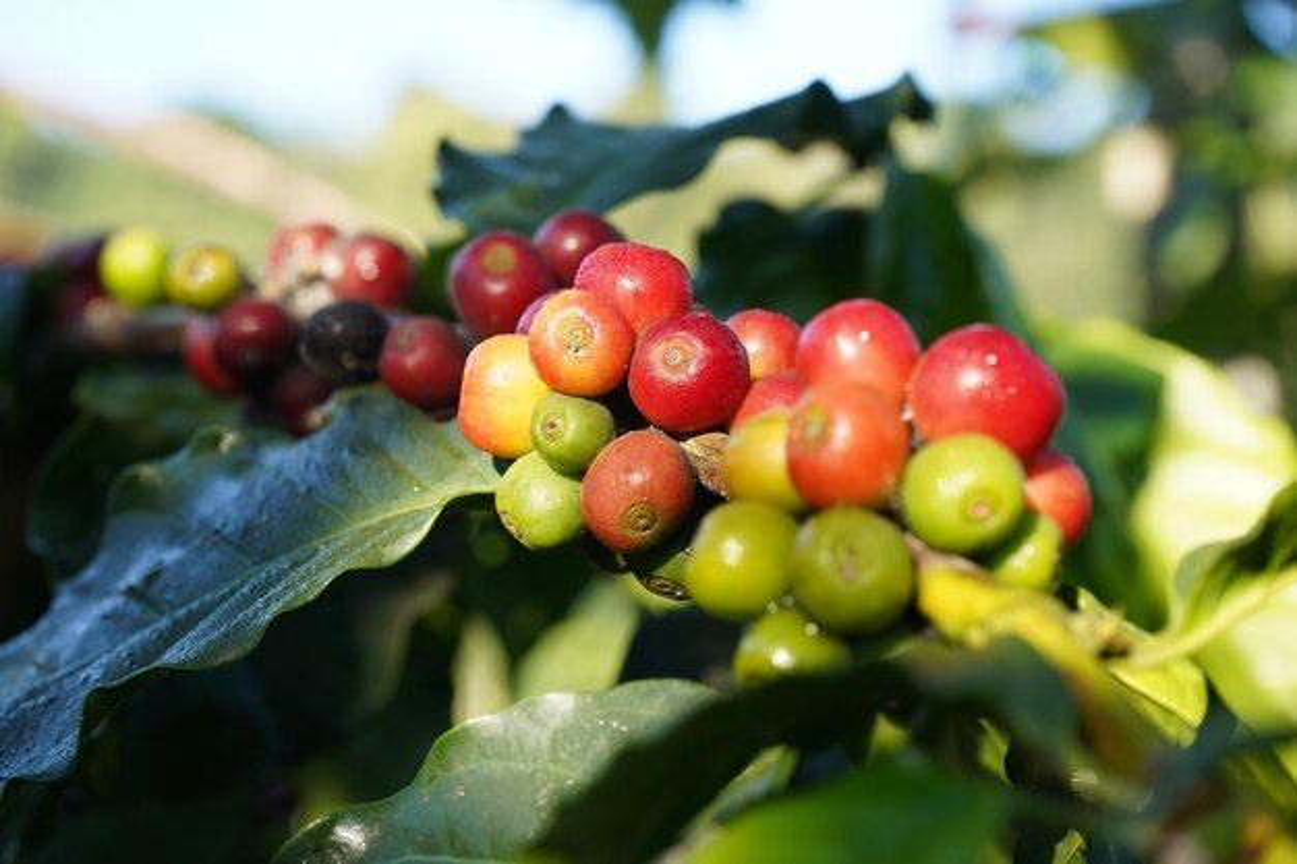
Operator: Depth to the red coffee cherry at column 987, row 390, please. Give it in cm.
Robot: 21.2
Operator: How much deeper does the green leaf at column 653, row 150 sit in the image than the surface at column 552, row 394, in cm?
Robot: 10.4
Operator: I need to know: is the green coffee cherry at column 852, row 570 over 50 centimeters from the camera? Answer yes or no.
Robot: No.
Operator: please estimate depth for the surface at column 446, row 487
Give it in cm.
Robot: 25.9
